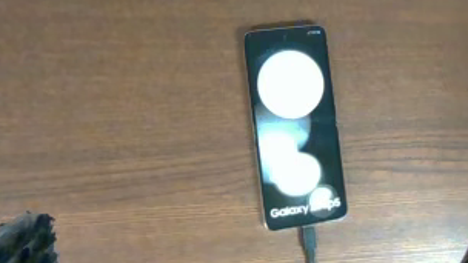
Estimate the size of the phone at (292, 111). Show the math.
Actual size: about 16.4 cm
Edges: (282, 29), (307, 224)
Size in pixels = sqrt((307 - 282)^2 + (224 - 29)^2) = 197 px
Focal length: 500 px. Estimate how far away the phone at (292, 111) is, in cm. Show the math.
Depth = focal length * actual size / size in pixels = 500 * 16.4 / 197 = 41.6 cm
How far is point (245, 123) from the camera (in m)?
0.41
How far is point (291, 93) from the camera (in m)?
0.42
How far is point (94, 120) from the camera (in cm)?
38.8
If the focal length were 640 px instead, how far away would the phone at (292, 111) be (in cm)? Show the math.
Depth = focal length * actual size / size in pixels = 640 * 16.4 / 197 = 53.3 cm
